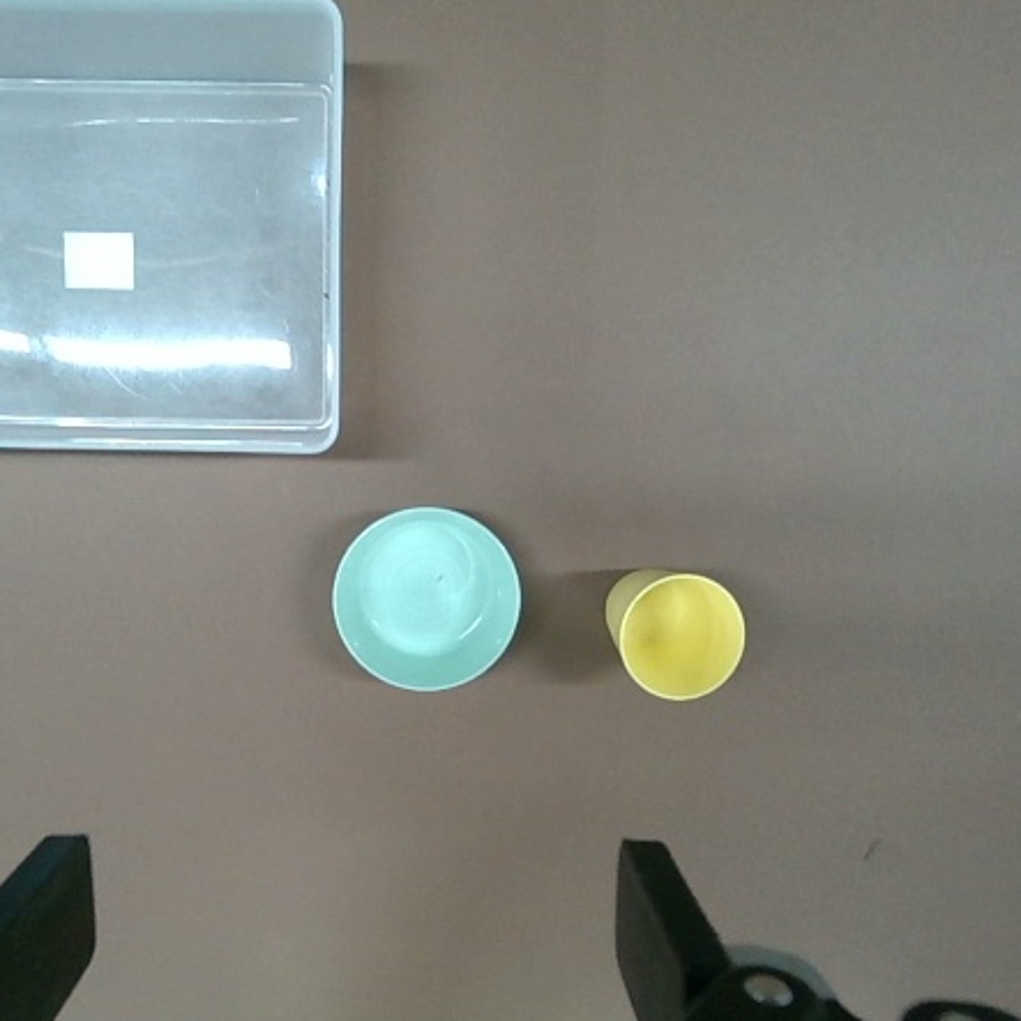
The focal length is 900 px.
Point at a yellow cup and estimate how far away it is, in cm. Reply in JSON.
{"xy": [676, 625], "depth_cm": 58.1}
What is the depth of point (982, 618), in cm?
60.9
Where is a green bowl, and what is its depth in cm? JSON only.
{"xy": [427, 593], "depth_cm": 60.1}
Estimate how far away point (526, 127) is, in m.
0.560
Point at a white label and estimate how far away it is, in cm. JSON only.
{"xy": [97, 256], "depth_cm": 57.0}
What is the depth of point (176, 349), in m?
0.579
